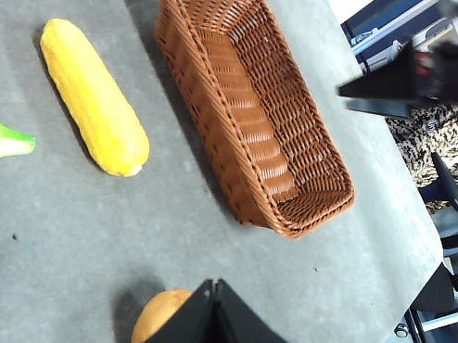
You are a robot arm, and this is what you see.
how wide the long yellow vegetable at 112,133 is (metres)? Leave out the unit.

0.041

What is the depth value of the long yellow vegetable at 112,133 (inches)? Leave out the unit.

12.3

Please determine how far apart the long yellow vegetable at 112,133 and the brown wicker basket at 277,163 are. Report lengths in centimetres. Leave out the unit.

25.1

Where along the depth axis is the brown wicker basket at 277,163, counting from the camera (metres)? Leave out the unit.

0.511

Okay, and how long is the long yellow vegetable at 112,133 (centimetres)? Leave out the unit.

13.8

